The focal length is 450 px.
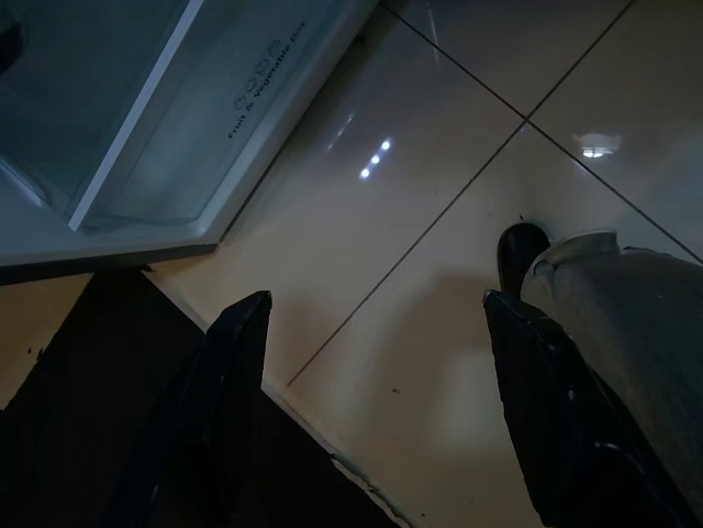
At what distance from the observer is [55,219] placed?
16.01 inches

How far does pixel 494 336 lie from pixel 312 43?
49.6 centimetres

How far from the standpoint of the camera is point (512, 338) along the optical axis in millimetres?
96

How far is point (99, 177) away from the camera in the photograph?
37.9cm

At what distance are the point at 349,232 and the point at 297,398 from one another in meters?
0.258

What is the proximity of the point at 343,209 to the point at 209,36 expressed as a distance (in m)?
0.292

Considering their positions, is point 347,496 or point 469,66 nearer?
point 469,66

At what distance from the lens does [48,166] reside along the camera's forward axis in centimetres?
42.6

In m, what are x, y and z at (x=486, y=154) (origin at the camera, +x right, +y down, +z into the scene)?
(0.167, -0.138, 0.574)

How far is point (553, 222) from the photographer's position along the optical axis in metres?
0.565

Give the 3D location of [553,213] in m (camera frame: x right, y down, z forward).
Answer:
(0.248, -0.062, 0.564)

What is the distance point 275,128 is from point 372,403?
0.395 m

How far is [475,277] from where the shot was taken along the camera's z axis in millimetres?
598

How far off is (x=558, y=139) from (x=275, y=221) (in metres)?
0.386

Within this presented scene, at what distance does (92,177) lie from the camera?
401mm

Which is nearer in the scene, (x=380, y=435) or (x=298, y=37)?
(x=298, y=37)

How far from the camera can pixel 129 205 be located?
45.2 cm

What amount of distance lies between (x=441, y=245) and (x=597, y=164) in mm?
211

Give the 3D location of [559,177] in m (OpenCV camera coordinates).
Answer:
(0.253, -0.106, 0.556)

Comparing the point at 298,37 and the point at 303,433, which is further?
the point at 303,433

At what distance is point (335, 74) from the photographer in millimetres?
595
